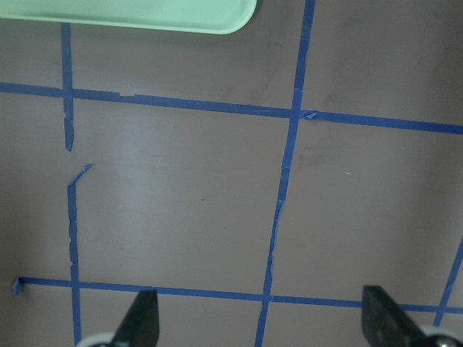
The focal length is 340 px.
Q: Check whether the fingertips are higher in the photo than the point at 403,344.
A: Yes.
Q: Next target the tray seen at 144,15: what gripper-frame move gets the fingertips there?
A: Shift 4.0 in left, 7.7 in up and 7.5 in forward.
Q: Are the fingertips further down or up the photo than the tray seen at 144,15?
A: The fingertips are further down in the photo.
